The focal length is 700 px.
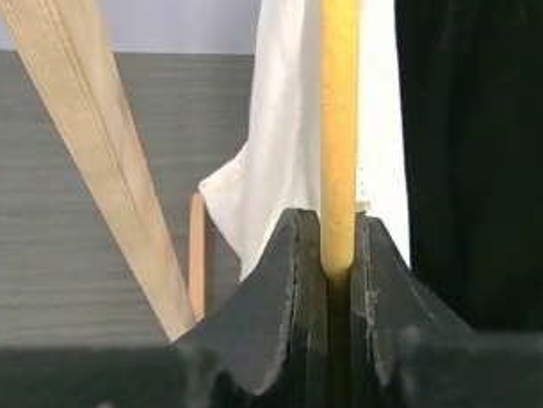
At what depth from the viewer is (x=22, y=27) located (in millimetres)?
143

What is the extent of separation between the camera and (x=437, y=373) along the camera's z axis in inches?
1.37

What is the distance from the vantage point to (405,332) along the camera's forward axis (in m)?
0.09

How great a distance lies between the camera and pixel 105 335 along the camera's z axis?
0.59 m

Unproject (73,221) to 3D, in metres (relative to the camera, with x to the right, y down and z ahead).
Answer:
(-0.167, 0.014, 0.623)

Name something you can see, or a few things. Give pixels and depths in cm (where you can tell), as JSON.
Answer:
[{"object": "white cloth", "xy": [287, 122]}, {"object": "slanted wooden rack post", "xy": [29, 15], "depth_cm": 14.0}, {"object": "yellow hanger", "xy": [340, 15]}]

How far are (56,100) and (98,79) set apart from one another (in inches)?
0.49

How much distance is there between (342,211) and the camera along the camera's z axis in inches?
4.39

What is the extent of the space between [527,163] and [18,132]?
0.54m

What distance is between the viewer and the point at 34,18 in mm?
141

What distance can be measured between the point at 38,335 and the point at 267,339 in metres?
0.54

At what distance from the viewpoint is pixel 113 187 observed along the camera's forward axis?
0.722 ft

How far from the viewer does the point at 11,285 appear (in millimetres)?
603

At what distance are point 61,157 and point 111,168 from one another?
0.46m

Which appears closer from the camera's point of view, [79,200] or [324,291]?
[324,291]

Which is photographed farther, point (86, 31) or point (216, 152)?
point (216, 152)

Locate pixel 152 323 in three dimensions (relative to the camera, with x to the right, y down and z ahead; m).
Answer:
(-0.095, 0.096, 0.593)

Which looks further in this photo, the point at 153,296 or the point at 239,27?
the point at 239,27
